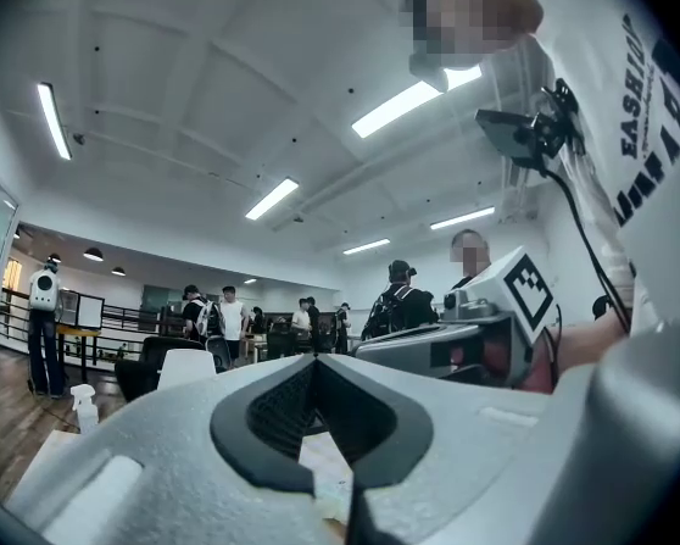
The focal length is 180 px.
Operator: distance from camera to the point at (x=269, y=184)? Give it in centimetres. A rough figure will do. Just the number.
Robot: 306
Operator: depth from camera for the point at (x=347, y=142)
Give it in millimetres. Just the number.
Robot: 2320
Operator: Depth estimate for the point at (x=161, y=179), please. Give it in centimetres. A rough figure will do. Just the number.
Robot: 238
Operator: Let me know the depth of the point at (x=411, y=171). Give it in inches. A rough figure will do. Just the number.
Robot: 110
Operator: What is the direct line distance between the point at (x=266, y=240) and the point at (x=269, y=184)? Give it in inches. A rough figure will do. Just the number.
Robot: 60
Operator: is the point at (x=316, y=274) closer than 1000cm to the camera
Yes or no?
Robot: yes
